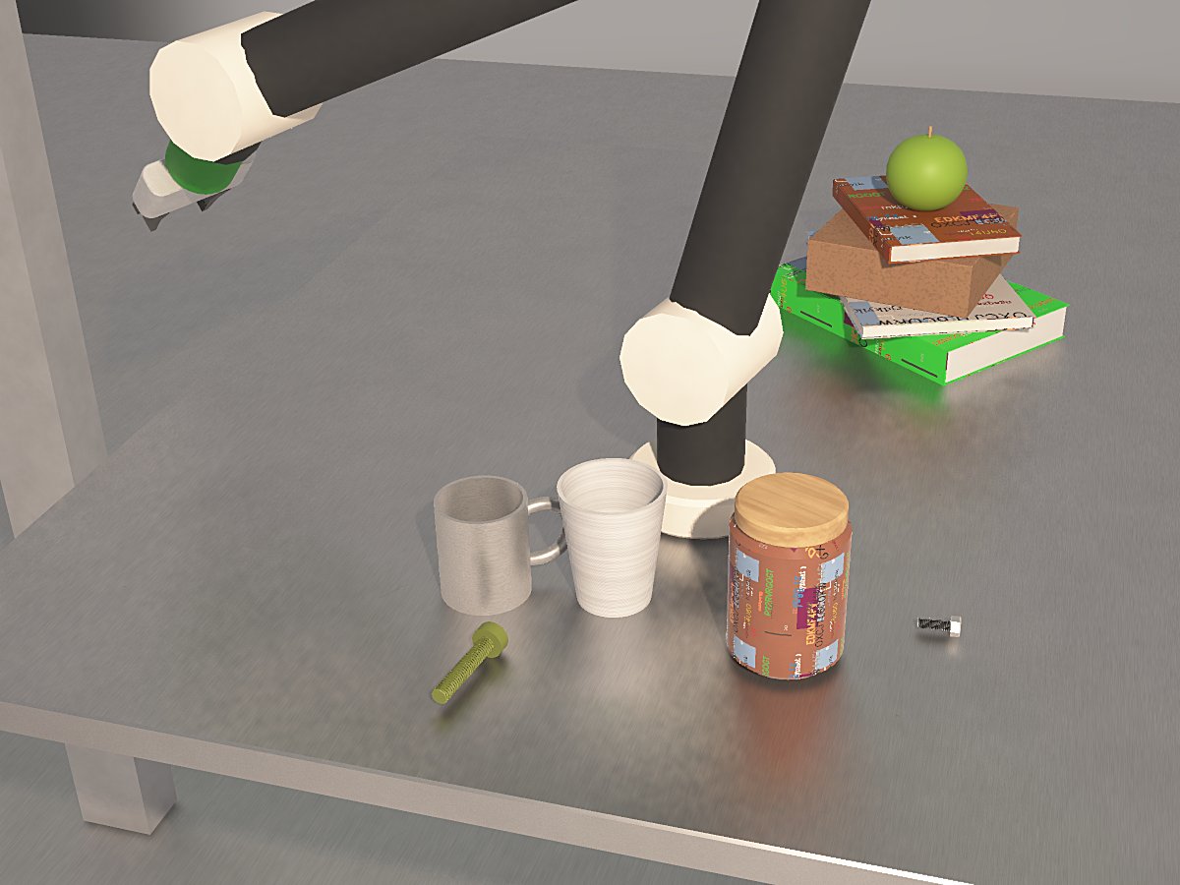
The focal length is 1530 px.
### The jar at <788, 575> is how far from the camera?
0.97 meters

### I'd like the distance from the camera to the spot at pixel <1013, 268>.
1.61 meters

### Checking: how far is the bolt at <482, 648> from my camera right now?
1.03 meters

### How far is the book at <924, 229> located from the jar at <788, 575>?
0.55 meters

### Relative to the book at <924, 229>, how far back does the spot at pixel <567, 102> sit?
3.83 meters

### what is distance between the bolt at <482, 648> and the spot at pixel <1013, 268>
0.84 meters

